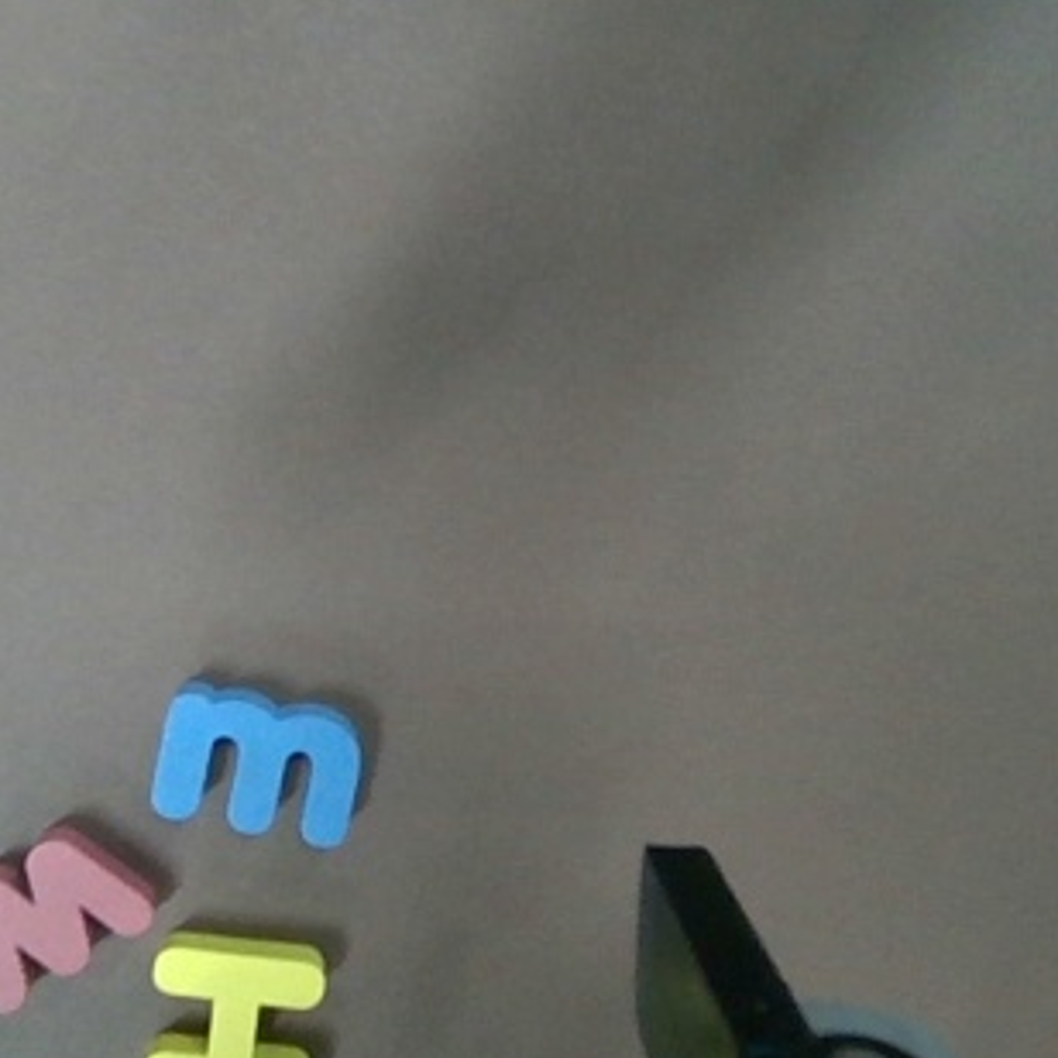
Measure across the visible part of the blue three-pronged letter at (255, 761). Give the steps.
True span ≈ 3.7 cm
Edge pixels: (159, 744), (362, 781)
Span in pixels = sqrt((362 - 159)^2 + (781 - 744)^2) = 206 px
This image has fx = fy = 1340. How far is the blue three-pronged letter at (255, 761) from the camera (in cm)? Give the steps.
Depth = focal length * true span / span in pixels = 1340 * 3.7 / 206 = 24.1 cm
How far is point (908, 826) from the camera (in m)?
0.25
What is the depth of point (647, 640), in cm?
24.7
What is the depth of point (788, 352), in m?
0.24
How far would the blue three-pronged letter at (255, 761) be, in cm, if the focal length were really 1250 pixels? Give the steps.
Depth = focal length * true span / span in pixels = 1250 * 3.7 / 206 = 22.5 cm
